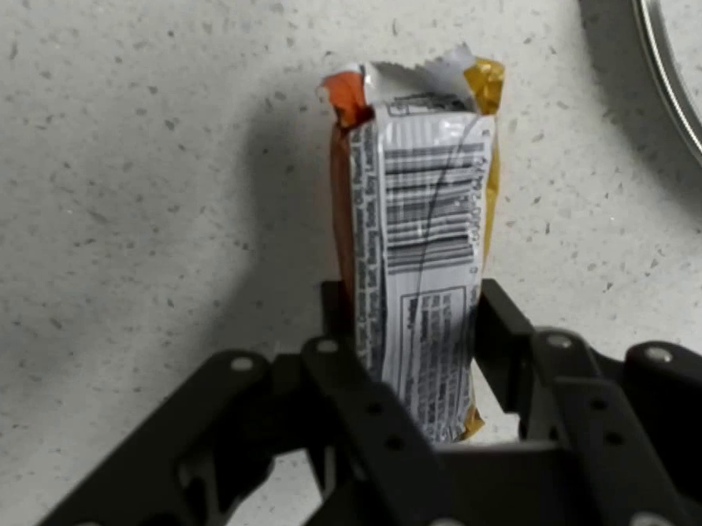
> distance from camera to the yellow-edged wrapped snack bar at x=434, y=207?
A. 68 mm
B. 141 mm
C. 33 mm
B.
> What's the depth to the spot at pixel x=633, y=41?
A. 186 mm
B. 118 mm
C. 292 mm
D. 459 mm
A.
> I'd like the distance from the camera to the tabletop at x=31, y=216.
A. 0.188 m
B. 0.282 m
A.
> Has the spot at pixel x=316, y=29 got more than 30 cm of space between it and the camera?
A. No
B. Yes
A.
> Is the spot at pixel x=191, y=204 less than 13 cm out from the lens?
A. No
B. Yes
A.
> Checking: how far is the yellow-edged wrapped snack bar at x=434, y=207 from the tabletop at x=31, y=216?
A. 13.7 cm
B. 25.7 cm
A.
